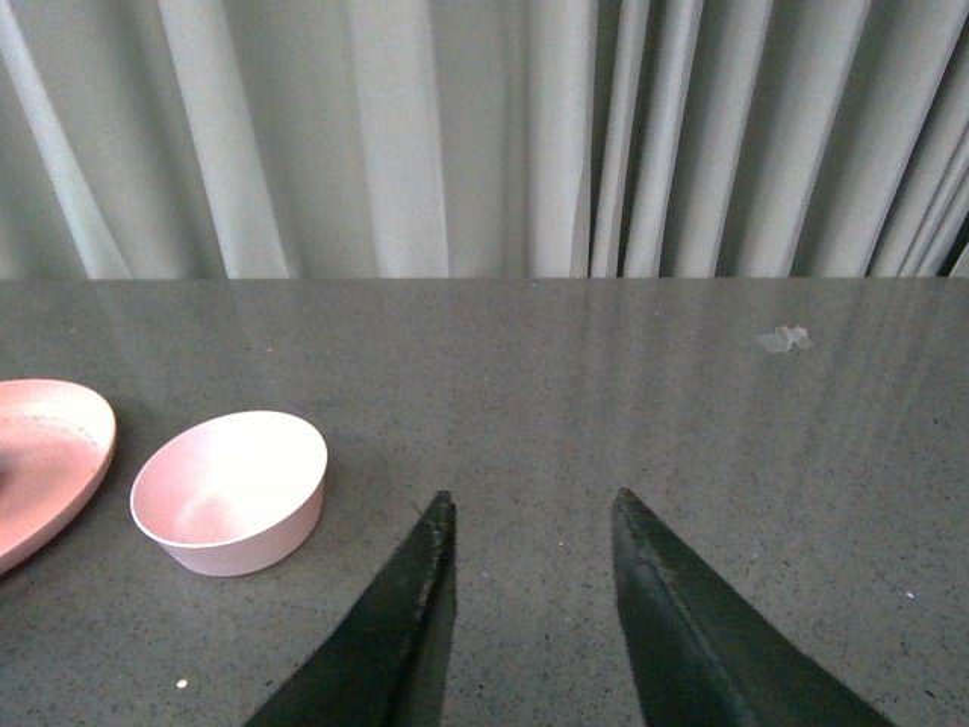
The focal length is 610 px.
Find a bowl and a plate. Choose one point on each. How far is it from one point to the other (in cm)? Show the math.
Bowl: at (227, 496), depth ≈ 41.3 cm
Plate: at (58, 430), depth ≈ 47.3 cm
Offset across the image ≈ 16.5 cm
Depth offset = 47.3 - 41.3 = 6.0 cm
Total distance = sqrt(offset across the image^2 + depth offset^2) = sqrt(16.5^2 + 6.0^2) = 17.6 cm
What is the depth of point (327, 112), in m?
0.637
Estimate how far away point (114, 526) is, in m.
0.398
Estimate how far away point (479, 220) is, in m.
0.682
